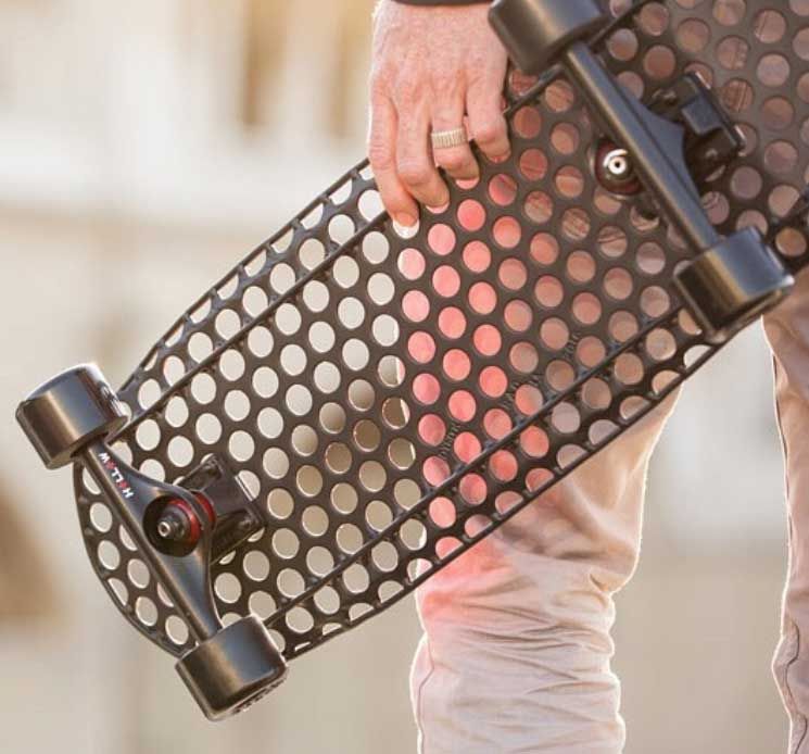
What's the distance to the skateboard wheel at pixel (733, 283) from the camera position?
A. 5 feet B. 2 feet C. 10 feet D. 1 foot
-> A
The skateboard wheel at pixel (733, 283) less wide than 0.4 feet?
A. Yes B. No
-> A
